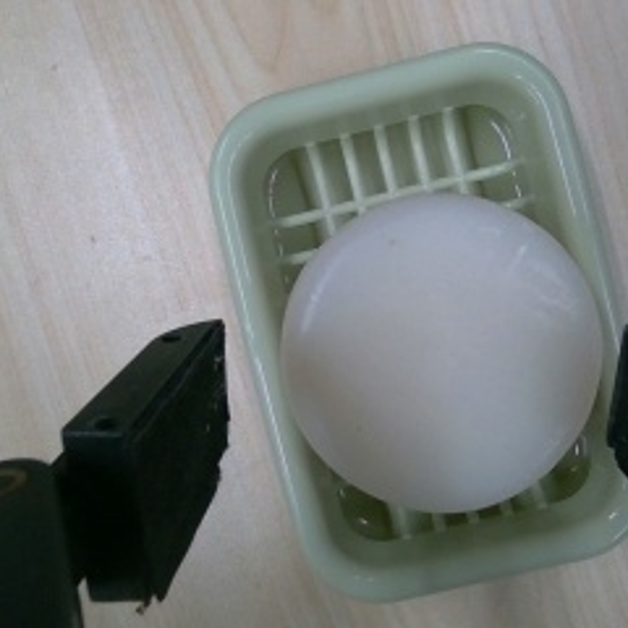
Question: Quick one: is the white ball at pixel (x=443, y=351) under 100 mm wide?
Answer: yes

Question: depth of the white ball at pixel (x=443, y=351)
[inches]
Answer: 4 in

